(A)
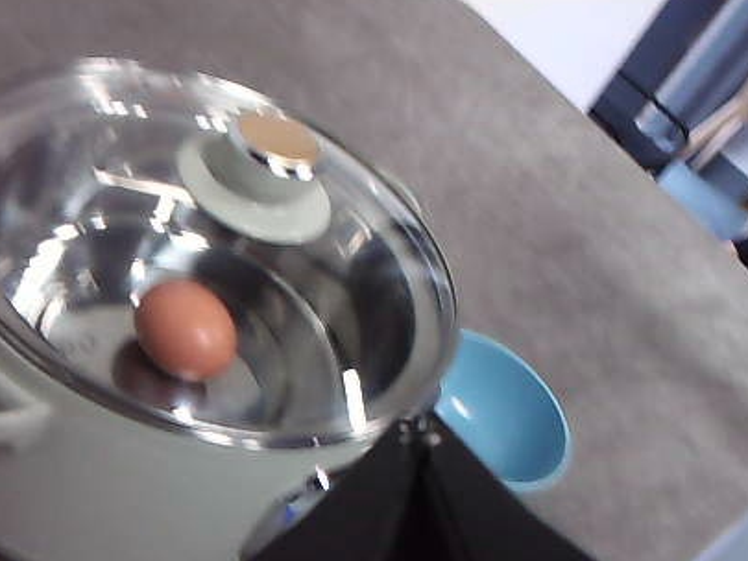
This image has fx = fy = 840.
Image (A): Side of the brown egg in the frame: left.
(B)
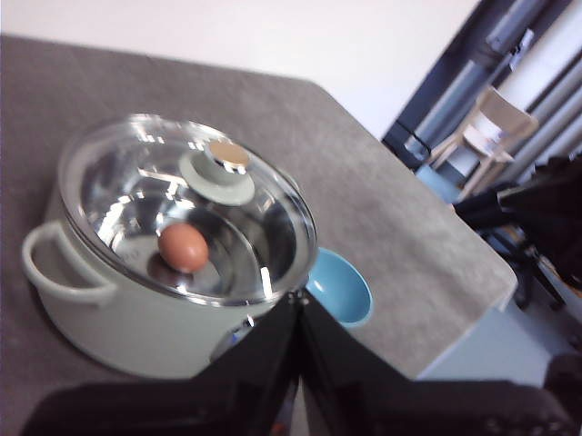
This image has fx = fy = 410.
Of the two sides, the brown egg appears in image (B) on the left.
